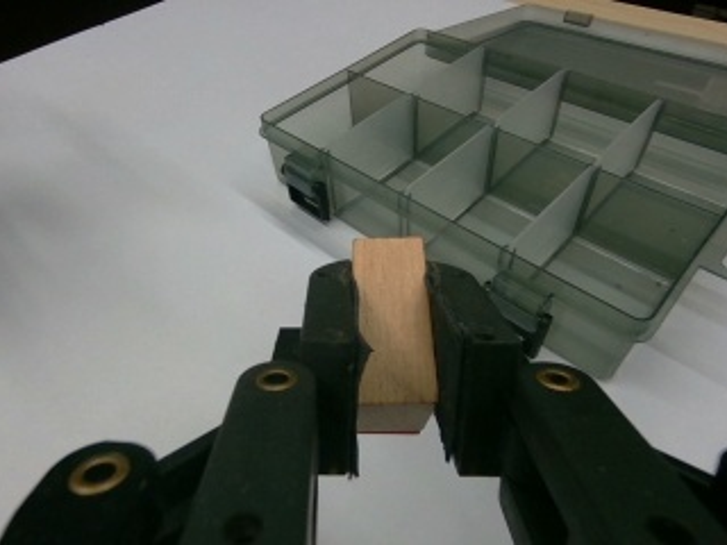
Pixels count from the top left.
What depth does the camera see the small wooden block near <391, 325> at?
about 0.081 m

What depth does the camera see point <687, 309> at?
about 0.204 m

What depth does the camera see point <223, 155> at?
about 0.299 m

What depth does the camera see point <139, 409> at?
about 0.188 m

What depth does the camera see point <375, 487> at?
about 0.165 m

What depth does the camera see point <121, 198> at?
about 0.277 m

